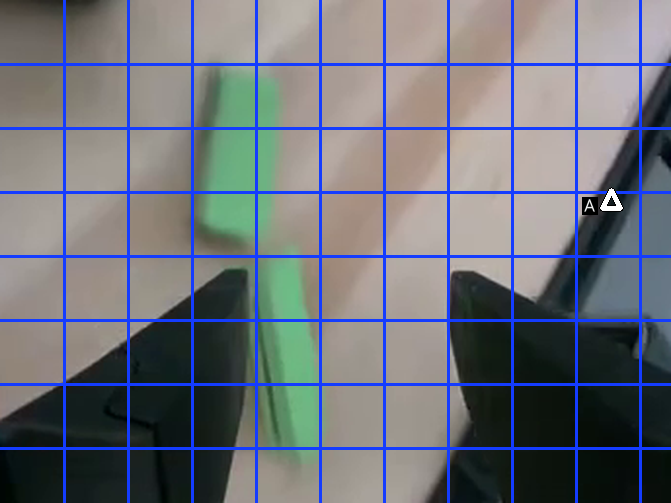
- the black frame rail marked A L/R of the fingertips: right
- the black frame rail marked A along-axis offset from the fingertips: 170 mm
